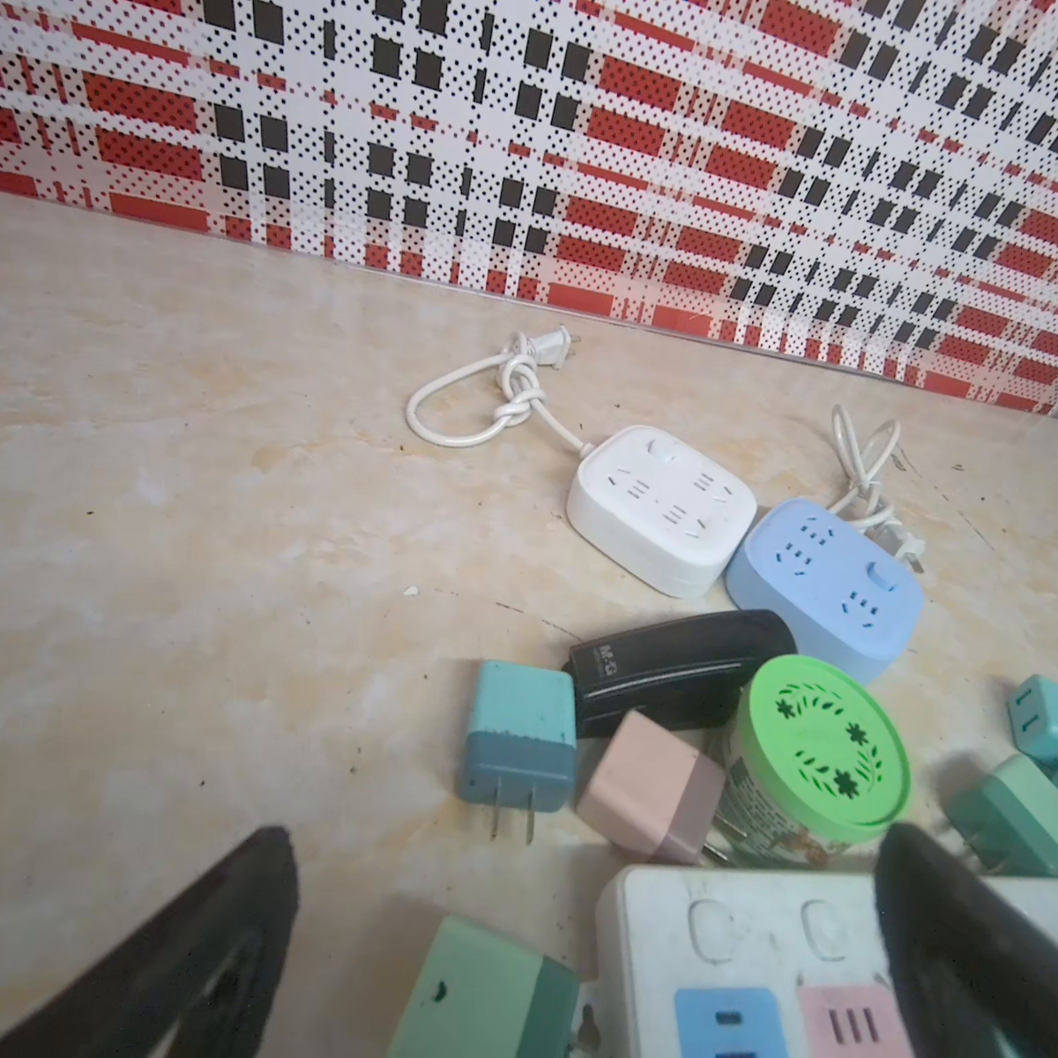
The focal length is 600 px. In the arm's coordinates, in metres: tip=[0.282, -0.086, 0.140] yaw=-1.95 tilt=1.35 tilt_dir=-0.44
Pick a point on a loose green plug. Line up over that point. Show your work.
Loose green plug: at (487, 994)
Spot straight below the gripper: (476, 1039)
Error right in the image ≈ 0.003 m
Error up in the image ≈ 0.010 m
Image right, in the arm's axes = (cos(yaw), sin(yaw)) = (cos(-1.95), sin(-1.95)) = (-0.370, -0.929)
Image up, in the arm's axes = (-sin(yaw), cos(yaw)) = (0.929, -0.370)
Move = error right × image right + error up × image up = 0.003 × (-0.370, -0.929) + 0.010 × (0.929, -0.370) = (0.008, -0.006) m
New position = tip + move = (0.282, -0.086) + (0.008, -0.006) = (0.290, -0.092) m
Distance to move = √(0.008² + (-0.006)²) = 0.010 m
Lined up already (within 0.02 m)? 0.010 < 0.02, so yes
